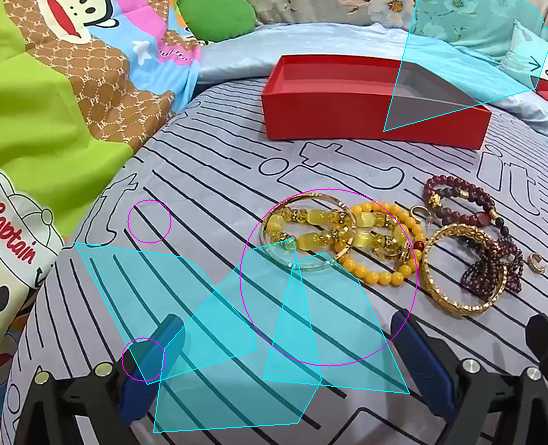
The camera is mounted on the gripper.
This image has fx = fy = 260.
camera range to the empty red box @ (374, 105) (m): 0.205
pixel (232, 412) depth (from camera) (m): 0.093
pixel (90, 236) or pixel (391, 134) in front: pixel (90, 236)
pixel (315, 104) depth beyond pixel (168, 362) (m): 0.122
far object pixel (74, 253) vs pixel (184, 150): pixel (184, 150)
